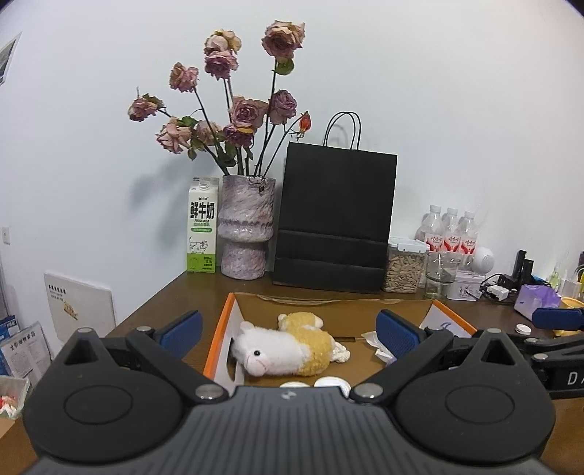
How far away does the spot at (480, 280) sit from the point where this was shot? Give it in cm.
58.5
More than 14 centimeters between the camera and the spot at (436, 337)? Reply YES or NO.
NO
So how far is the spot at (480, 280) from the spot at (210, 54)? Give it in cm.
80.8
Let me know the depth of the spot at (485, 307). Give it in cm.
54.7
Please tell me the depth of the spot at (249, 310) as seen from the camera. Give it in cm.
38.4
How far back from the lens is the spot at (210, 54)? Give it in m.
0.401
